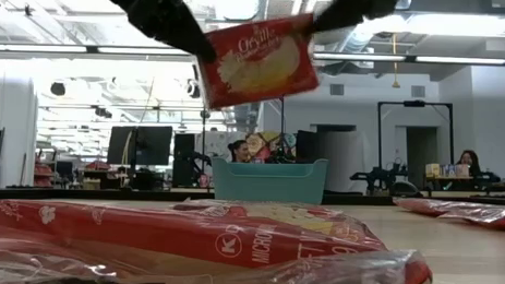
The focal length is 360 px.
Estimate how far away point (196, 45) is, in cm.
47.6
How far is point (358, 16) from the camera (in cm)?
42.5
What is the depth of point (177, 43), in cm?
46.7
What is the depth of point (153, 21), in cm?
38.9
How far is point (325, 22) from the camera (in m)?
0.454
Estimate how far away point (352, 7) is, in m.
0.422
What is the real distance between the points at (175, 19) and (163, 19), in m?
0.015
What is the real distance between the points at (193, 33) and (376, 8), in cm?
22.9
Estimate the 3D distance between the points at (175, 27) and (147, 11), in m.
0.081
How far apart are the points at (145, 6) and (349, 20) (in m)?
0.243
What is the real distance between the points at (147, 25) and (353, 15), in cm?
24.7
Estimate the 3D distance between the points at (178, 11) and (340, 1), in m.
0.200
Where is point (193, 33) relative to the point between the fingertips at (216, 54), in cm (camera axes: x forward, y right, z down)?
-2.3, -2.8, -2.1
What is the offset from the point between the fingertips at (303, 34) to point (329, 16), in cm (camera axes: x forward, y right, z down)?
-2.8, 2.9, -1.3
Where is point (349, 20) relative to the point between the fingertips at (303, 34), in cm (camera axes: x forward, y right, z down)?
-3.7, 5.2, -0.6
